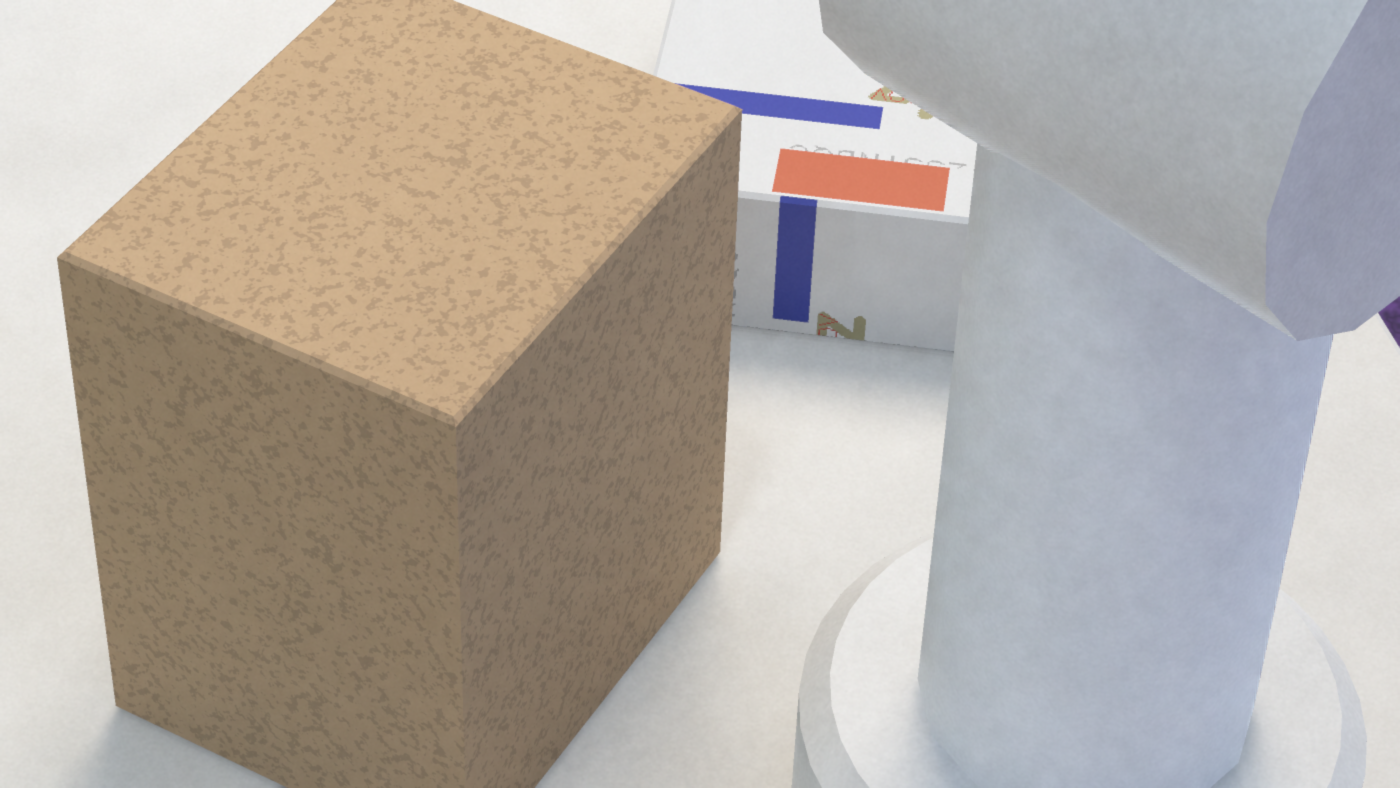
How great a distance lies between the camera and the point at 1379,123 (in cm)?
35.4

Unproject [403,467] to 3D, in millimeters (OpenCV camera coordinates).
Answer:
(-37, 9, 429)

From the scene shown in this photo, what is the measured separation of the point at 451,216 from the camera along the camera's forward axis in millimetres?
446

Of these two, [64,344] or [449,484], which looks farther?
[64,344]

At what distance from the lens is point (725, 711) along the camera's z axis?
0.503 metres

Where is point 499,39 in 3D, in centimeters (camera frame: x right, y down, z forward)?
(-2.8, -4.9, 47.4)

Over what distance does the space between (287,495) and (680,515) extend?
0.253 feet

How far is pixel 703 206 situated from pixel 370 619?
0.237 ft

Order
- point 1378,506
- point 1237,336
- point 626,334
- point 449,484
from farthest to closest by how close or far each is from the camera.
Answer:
point 1378,506 → point 626,334 → point 449,484 → point 1237,336

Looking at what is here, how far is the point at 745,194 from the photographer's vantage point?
544mm

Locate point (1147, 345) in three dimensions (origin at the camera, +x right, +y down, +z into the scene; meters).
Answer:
(0.051, -0.005, 0.387)

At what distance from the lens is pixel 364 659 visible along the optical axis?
45.9cm

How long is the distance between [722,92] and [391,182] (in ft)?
0.401

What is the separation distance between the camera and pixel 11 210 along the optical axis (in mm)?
580

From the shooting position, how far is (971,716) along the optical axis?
44.3 centimetres

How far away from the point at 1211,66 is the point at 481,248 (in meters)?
0.126

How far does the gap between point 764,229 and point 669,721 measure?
8.9cm

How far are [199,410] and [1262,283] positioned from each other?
0.153 meters

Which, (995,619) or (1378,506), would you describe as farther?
(1378,506)

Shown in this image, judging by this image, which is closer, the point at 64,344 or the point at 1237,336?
the point at 1237,336

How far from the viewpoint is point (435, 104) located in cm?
46.3

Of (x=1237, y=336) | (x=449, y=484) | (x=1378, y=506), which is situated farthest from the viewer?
(x=1378, y=506)

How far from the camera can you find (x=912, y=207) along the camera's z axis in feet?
1.781
